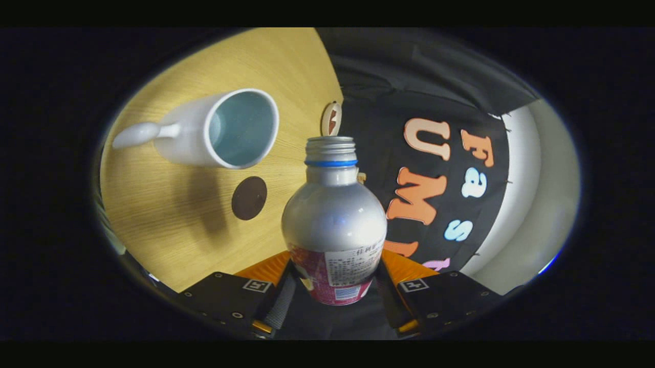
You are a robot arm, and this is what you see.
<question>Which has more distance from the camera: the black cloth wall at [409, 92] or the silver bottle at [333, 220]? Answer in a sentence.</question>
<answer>Given the silver bottle at [333, 220] and the black cloth wall at [409, 92], the farther one from the lens is the black cloth wall.</answer>
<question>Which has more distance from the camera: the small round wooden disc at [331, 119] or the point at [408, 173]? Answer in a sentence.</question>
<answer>Given the point at [408, 173] and the small round wooden disc at [331, 119], the farther one from the lens is the point at [408, 173].</answer>
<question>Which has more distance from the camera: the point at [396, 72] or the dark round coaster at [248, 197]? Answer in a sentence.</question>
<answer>Given the dark round coaster at [248, 197] and the point at [396, 72], the farther one from the lens is the point at [396, 72].</answer>
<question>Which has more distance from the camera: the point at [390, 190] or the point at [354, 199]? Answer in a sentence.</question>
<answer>Given the point at [354, 199] and the point at [390, 190], the farther one from the lens is the point at [390, 190].</answer>
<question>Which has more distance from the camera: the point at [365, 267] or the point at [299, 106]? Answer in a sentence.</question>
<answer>Given the point at [299, 106] and the point at [365, 267], the farther one from the lens is the point at [299, 106].</answer>
